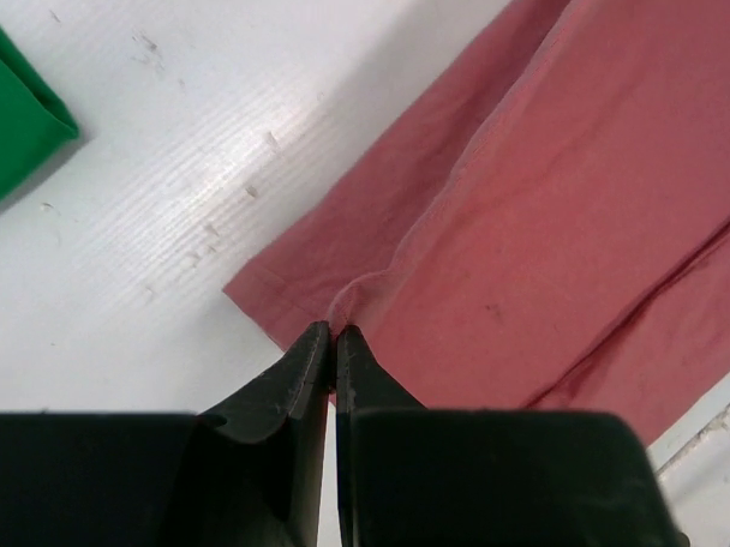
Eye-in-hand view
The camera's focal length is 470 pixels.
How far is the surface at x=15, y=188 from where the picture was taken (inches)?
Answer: Approximately 9.0 inches.
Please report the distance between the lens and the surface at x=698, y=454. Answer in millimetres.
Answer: Looks like 335 millimetres.
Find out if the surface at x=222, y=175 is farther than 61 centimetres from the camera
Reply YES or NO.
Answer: NO
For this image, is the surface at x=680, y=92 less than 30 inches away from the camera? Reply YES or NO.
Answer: YES
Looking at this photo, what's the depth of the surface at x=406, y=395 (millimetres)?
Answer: 90 millimetres, roughly.
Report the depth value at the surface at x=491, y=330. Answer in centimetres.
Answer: It's about 29.0 centimetres away.
